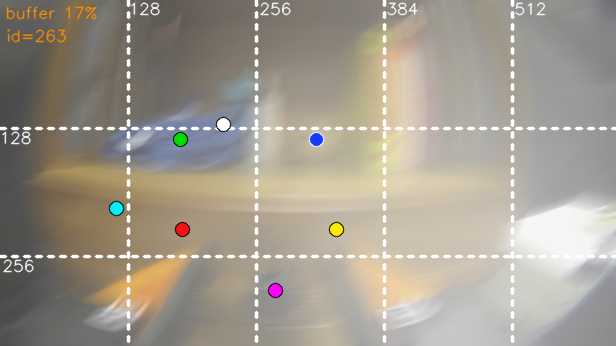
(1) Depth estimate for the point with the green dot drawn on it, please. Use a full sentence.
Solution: The distance between the camera and the point with the green dot drawn on it comes out to 0.299 metres.
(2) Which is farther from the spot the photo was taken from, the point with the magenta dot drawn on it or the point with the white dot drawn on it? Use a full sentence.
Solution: Comparing the point with the magenta dot drawn on it with the point with the white dot drawn on it, the object at greater depth is the point with the white dot drawn on it.
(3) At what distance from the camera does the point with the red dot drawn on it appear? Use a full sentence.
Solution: The point with the red dot drawn on it sits 0.192 metres from the camera.
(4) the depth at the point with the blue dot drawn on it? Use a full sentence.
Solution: The distance between the camera and the point with the blue dot drawn on it comes out to 0.499 metres.
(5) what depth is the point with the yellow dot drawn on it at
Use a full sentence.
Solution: Looking through the camera, the point with the yellow dot drawn on it is about 0.208 metres away.
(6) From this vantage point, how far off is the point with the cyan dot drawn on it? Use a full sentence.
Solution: The point with the cyan dot drawn on it has a depth from the camera of 0.183 metres.
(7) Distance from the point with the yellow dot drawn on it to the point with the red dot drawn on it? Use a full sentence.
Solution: Measured in 3D, the distance from the point with the red dot drawn on it to the point with the yellow dot drawn on it is 0.127 metres.
